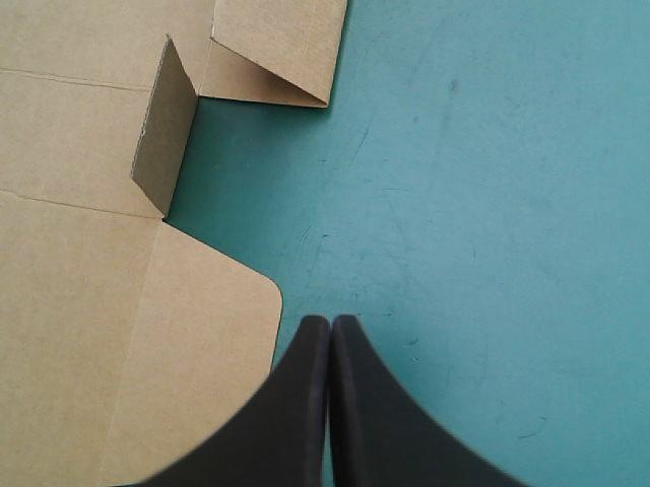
How far away along the pointing direction is the teal-green cover at pixel column 488, row 203 from the gripper fingertips in cm?
=> 22.5
For alignment with the teal-green cover at pixel column 488, row 203, is a left correction of the hand required? True or false?
=> false
